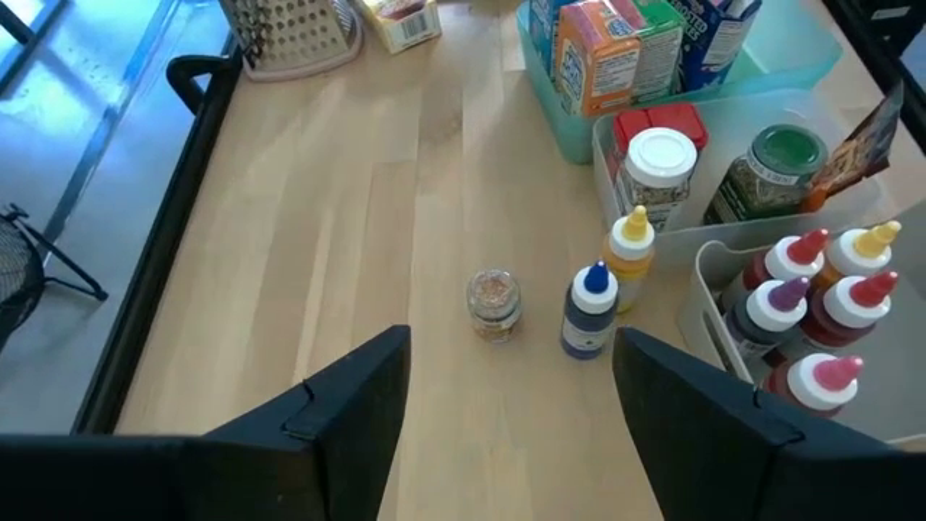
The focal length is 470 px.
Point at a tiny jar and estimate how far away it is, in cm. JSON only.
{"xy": [494, 291], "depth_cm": 33.9}
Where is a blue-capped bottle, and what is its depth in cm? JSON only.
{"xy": [589, 310], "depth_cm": 29.1}
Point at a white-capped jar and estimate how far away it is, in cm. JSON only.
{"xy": [651, 183], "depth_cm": 31.6}
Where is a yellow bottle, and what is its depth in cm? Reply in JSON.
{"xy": [628, 252], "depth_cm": 30.3}
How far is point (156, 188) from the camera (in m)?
1.741
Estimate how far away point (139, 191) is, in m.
1.747
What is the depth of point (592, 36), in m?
0.360
